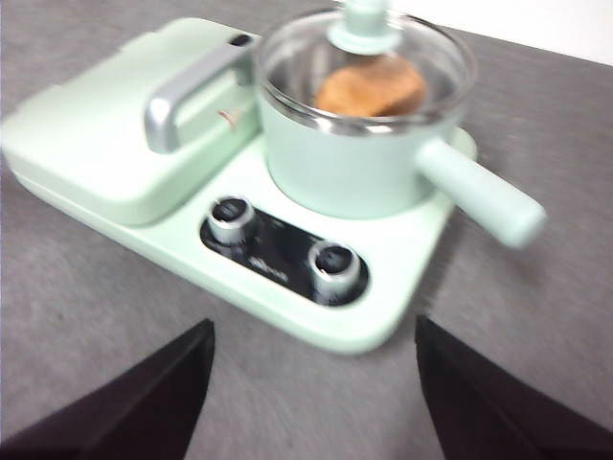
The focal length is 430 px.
What distance separates the point at (x=84, y=267) from the camera?
(1) 37.0 cm
(2) 17.5 cm
1
If I'm looking through this camera, how far away is the point at (x=109, y=447)?
(1) 7.1 cm
(2) 3.3 cm
(3) 15.2 cm
(4) 32.3 cm
1
How far off is the point at (x=241, y=386) from whoever took this picture?
(1) 9.9 cm
(2) 30.5 cm
(3) 17.4 cm
2
Range to the point at (x=499, y=344)?
(1) 18.9 cm
(2) 56.9 cm
(3) 32.8 cm
(4) 10.9 cm
3
Work out how far the point at (x=97, y=382) is from the camera's viewpoint.
(1) 18.7 cm
(2) 30.5 cm
2
